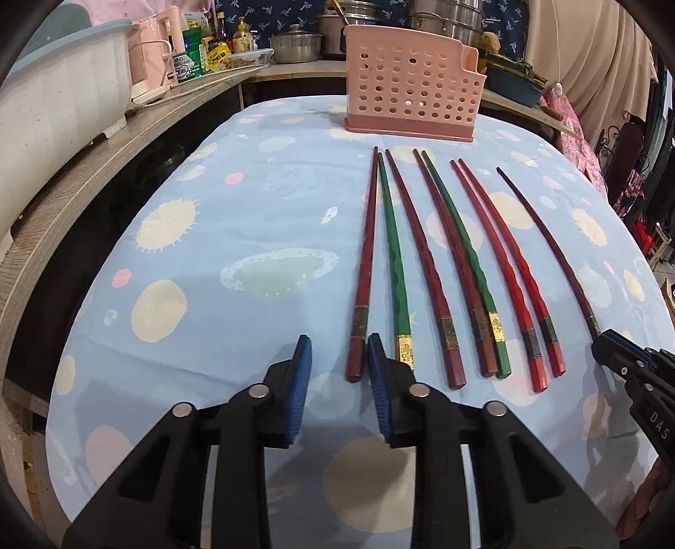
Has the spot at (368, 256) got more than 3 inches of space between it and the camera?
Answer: Yes
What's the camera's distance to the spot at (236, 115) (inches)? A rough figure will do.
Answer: Approx. 15 inches
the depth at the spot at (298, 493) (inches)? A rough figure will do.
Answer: Approx. 3 inches
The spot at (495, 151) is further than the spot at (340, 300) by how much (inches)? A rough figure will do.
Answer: Approx. 6 inches
